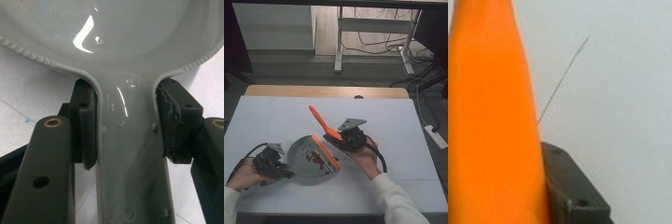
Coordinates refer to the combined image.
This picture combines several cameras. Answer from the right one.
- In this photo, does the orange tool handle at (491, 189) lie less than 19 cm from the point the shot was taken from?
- yes
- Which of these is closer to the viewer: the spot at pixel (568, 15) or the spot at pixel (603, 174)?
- the spot at pixel (603, 174)
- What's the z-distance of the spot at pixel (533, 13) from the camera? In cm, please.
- 26.1 cm
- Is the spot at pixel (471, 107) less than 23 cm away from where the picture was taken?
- yes
